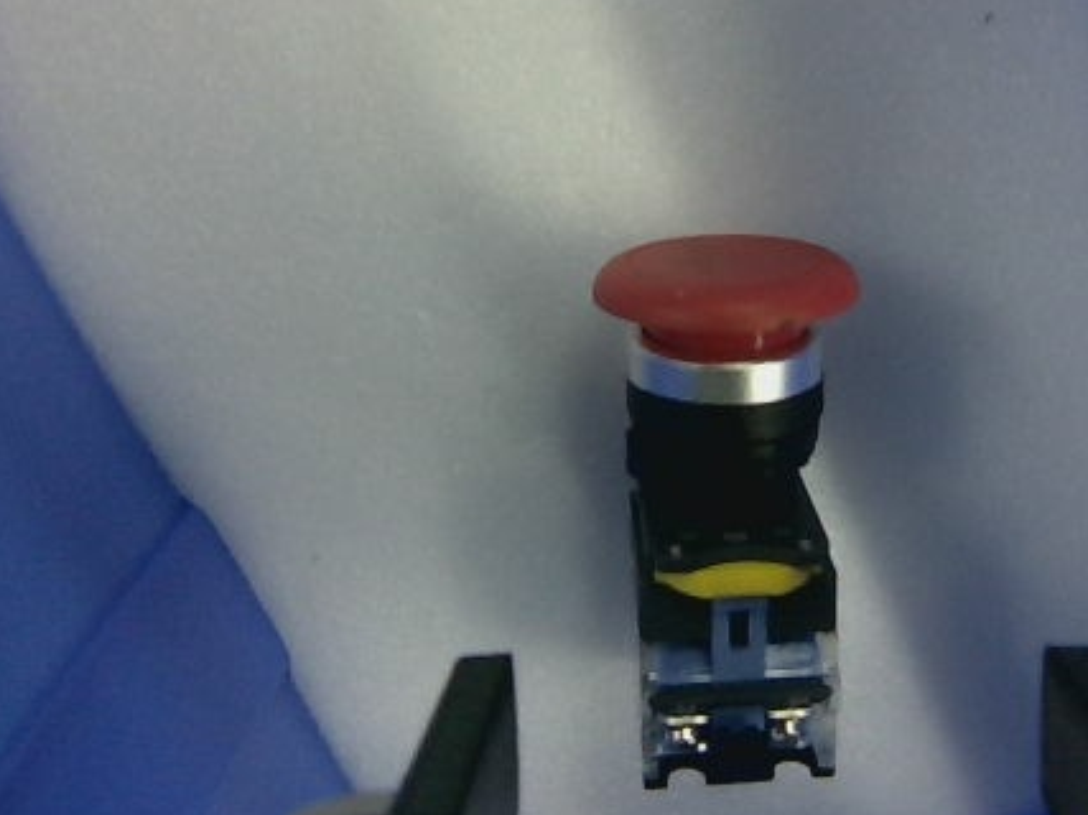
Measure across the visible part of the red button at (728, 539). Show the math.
True size ≈ 8.3 cm
Edge pixels: (728, 238), (728, 783)
Size in pixels = 783 - 238 = 545 px
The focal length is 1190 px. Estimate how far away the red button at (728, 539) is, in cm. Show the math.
Depth = focal length * true size / size in pixels = 1190 * 8.3 / 545 = 18.1 cm
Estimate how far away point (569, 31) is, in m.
0.18
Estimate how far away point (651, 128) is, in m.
0.19
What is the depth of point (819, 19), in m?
0.19
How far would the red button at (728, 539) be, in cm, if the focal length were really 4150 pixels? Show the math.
Depth = focal length * true size / size in pixels = 4150 * 8.3 / 545 = 63.2 cm
